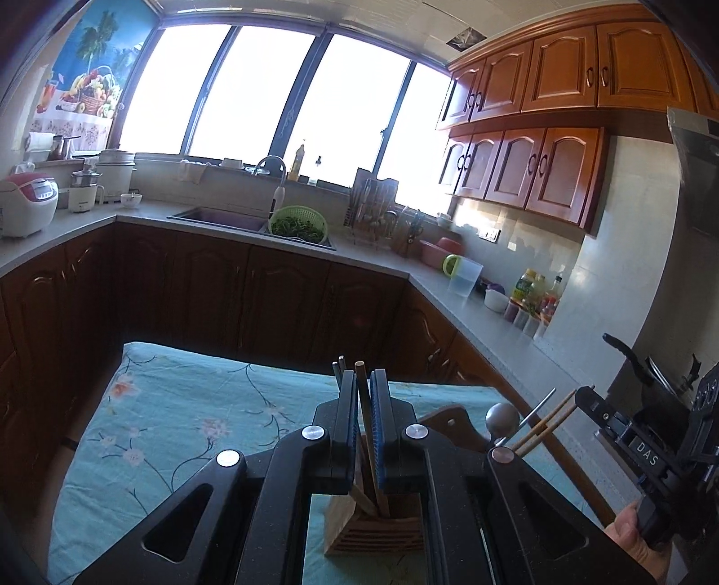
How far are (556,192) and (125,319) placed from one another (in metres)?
1.982

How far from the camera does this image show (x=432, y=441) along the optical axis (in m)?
0.072

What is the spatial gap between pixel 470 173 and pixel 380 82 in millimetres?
874

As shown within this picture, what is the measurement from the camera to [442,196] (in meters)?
1.866

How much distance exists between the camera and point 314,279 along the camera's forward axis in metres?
1.172

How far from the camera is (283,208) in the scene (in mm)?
1365

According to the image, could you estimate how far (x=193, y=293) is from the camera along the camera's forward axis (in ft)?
3.521

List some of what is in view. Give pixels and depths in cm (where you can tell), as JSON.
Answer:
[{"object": "wooden chopstick", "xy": [367, 423]}, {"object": "blue-clothed table", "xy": [180, 419], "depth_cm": 27.7}, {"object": "wooden holder", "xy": [378, 529]}, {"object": "sink", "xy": [216, 215], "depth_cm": 137.0}]

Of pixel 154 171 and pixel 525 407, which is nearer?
pixel 525 407

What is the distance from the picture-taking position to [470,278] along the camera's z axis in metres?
1.209

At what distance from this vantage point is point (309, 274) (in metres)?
1.160

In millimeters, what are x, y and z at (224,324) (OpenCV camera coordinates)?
(-626, 67, 1166)

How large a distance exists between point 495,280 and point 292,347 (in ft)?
3.788

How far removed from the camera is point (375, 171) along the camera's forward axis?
5.496 feet

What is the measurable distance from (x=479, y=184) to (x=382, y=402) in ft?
4.921

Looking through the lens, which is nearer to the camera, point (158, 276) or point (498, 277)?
point (158, 276)

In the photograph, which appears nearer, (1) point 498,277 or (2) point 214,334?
(2) point 214,334

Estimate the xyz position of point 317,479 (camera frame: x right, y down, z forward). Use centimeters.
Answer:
(-1.2, 4.6, 6.5)
